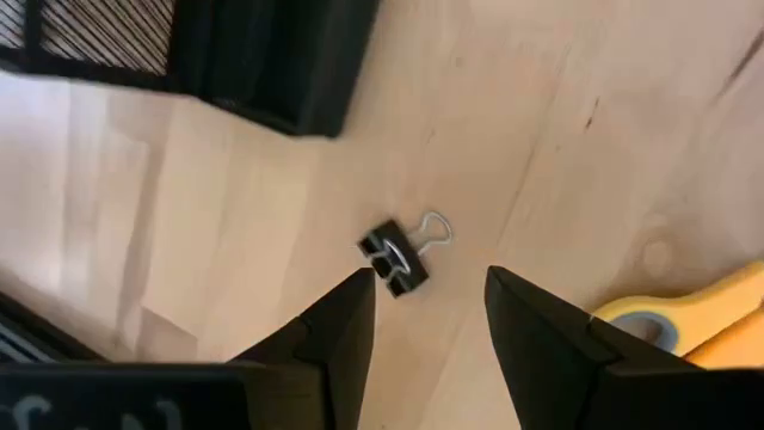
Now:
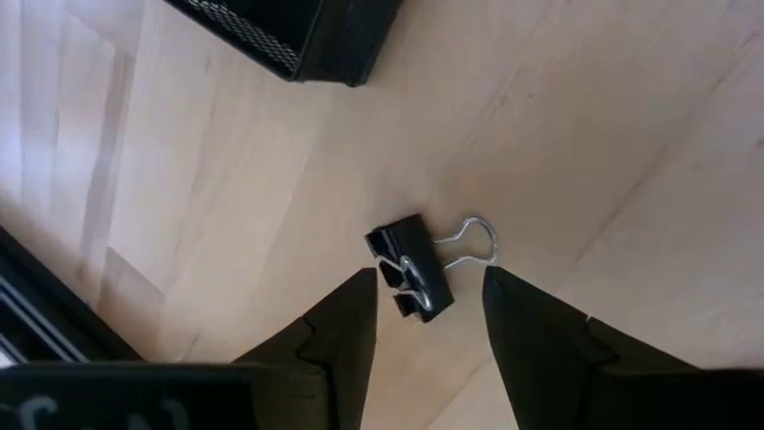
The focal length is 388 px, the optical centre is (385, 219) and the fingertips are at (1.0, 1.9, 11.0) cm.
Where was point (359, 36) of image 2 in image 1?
[334, 106]
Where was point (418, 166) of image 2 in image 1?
[385, 186]
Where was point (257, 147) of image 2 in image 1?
[267, 196]
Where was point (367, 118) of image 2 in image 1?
[345, 160]
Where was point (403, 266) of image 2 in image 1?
[387, 256]
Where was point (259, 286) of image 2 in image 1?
[279, 306]
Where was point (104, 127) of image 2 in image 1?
[139, 208]
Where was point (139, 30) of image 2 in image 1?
[167, 130]
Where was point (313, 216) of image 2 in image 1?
[315, 239]
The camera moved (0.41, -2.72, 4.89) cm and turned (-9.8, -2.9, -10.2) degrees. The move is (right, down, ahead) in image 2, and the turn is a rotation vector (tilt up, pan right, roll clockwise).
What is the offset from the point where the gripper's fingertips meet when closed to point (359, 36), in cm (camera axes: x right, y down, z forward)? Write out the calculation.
In image 1: (334, 106)
Lens distortion: small
With the camera's turn undone = (334, 106) rotated by (9.8, 2.9, 10.2) degrees = (379, 24)
Shift in x = 379 - 359 = 20 px
Pixels from centre = 379 - 385 = -6 px
Depth = (focal length * move right - pixels from centre * move ahead) / shift = (388 * 0.41 - (-6) * 4.89) / 20 = (159.08 - (-29.34)) / 20 = 188.42 / 20 = 9.4 cm
Right of the camera = (x - centre x) * depth / focal length = (359 - 385) * 9.4 / 388 = -0.6 cm
Down from the camera = (y - centre y) * depth / focal length = (36 - 219) * 9.4 / 388 = -4.4 cm
From the fingertips = (right, down, depth) - fingertips = (-0.6, -4.4, 9.4) - (1.0, 1.9, 11.0) = (-1.6, -6.3, -1.6) cm
Between the fingers? no
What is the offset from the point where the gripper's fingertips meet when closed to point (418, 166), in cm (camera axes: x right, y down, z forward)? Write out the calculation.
In image 1: (385, 186)
Lens distortion: small
With the camera's turn undone = (385, 186) rotated by (9.8, 2.9, 10.2) degrees = (417, 120)
Shift in y = 120 - 166 = -46 px
Pixels from centre = 120 - 219 = -99 px
Depth = (focal length * move down - pixels from centre * move ahead) / shift = (388 * (-2.72) - (-99) * 4.89) / (-46) = (-1055.36 - (-484.11)) / (-46) = -571.25 / (-46) = 12.4 cm
Right of the camera = (x - centre x) * depth / focal length = (418 - 385) * 12.4 / 388 = 1.1 cm
Down from the camera = (y - centre y) * depth / focal length = (166 - 219) * 12.4 / 388 = -1.7 cm
From the fingertips = (right, down, depth) - fingertips = (1.1, -1.7, 12.4) - (1.0, 1.9, 11.0) = (0.1, -3.6, 1.4) cm
Between the fingers? no
